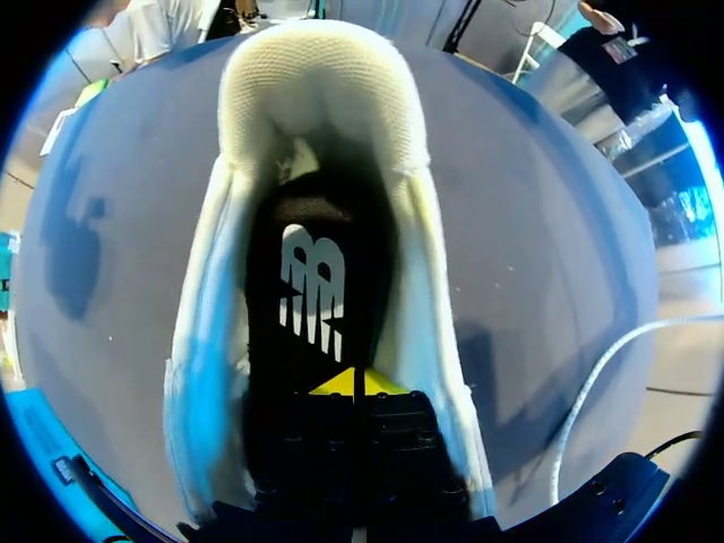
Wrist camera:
(1) I want to know how far pixel (x=471, y=281) is from the camera.
Solution: approximately 152 mm
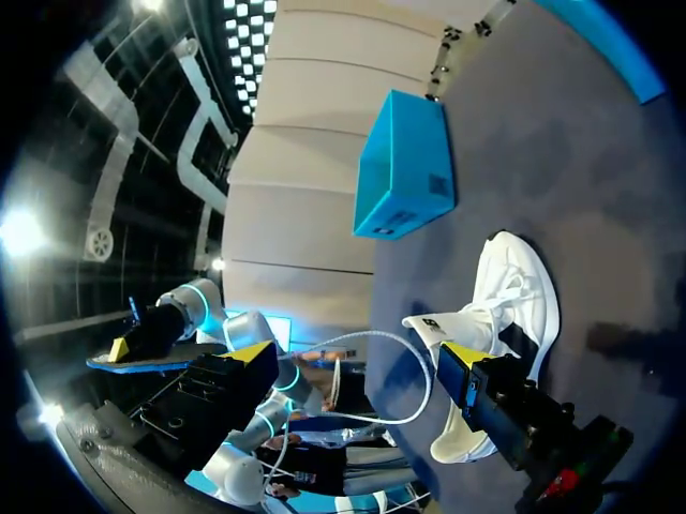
(2) I want to know how far pixel (x=542, y=330) is from the camera.
Solution: approximately 173 mm
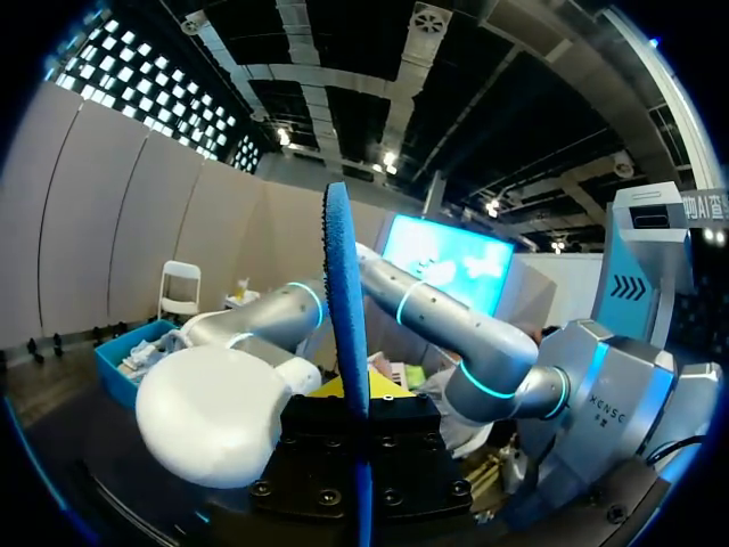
(3) I want to know how far pixel (x=370, y=311) is from the camera.
Solution: approximately 2277 mm
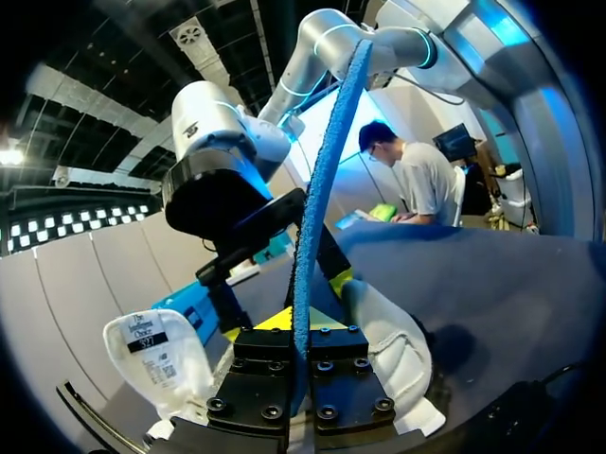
(4) I want to know how far the blue strip seen at (x=312, y=237) is from the camera.
Solution: approximately 76 mm
